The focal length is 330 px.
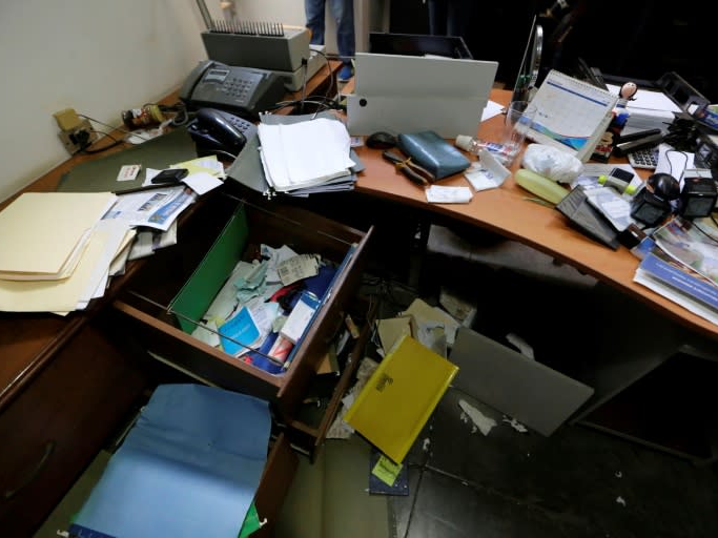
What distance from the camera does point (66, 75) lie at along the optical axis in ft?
3.46

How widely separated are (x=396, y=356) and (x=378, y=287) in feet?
1.64

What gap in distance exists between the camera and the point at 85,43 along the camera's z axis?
1.09 meters

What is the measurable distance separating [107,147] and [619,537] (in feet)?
6.89

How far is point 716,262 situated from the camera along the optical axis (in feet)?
2.49

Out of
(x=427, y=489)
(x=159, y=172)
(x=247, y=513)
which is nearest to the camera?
(x=247, y=513)

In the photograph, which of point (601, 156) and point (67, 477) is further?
point (601, 156)

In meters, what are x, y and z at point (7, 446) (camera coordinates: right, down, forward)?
(-0.68, 0.34, 0.64)

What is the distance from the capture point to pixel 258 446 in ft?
2.74

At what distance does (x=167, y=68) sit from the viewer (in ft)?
4.68

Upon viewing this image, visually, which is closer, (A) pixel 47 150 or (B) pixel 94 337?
(B) pixel 94 337

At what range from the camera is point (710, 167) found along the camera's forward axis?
1.02 meters

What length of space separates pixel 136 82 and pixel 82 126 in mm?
321

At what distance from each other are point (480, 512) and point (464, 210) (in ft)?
3.19

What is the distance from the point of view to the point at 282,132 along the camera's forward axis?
1073 mm

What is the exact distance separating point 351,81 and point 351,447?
60.5 inches

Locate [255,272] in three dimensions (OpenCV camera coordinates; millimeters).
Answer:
(-360, 12, 1162)

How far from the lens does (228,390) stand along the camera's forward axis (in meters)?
0.86

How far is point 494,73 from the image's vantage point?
101cm

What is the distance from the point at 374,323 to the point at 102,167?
108 centimetres

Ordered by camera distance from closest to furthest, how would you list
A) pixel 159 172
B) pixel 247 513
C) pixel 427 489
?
1. pixel 247 513
2. pixel 159 172
3. pixel 427 489

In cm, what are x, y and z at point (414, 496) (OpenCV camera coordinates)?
(19, 75, 110)

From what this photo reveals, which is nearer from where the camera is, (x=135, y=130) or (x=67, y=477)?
(x=67, y=477)
